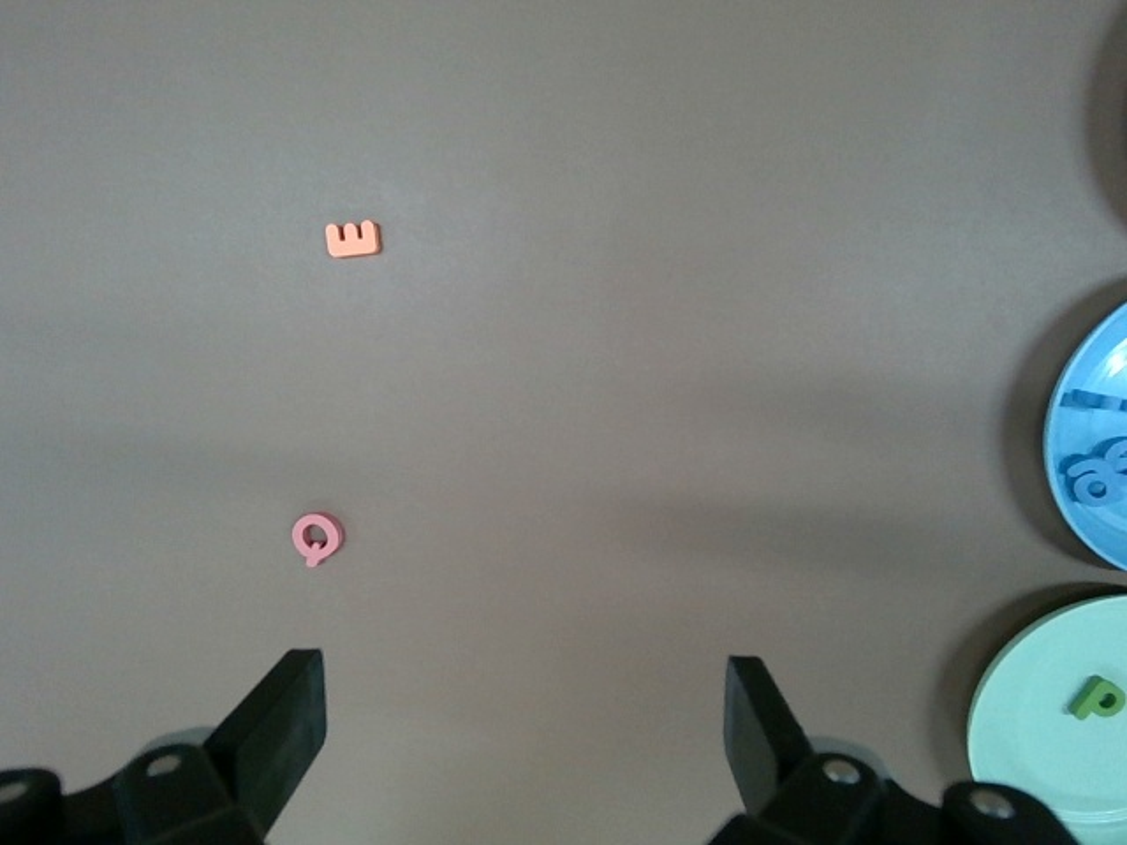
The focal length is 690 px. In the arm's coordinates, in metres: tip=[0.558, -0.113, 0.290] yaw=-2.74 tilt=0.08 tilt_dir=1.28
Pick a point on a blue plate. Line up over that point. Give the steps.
Blue plate: pixel (1085, 423)
Where the gripper would land: (576, 457)
Gap right in the picture ≈ 0.326 m
Gap up in the picture ≈ 0.021 m
Picture right, in the arm's axes = (cos(yaw), sin(yaw)) = (cos(-2.74), sin(-2.74)) = (-0.920, -0.391)
Picture up, in the arm's axes = (-sin(yaw), cos(yaw)) = (0.391, -0.920)
Move = gap right × picture right + gap up × picture up = 0.326 × (-0.920, -0.391) + 0.021 × (0.391, -0.920) = (-0.292, -0.147) m
New position = tip + move = (0.558, -0.113) + (-0.292, -0.147) = (0.266, -0.260) m
Distance to move = √((-0.292)² + (-0.147)²) = 0.327 m
Lined up already (within 0.02 m)? 0.327 ≥ 0.02, so no
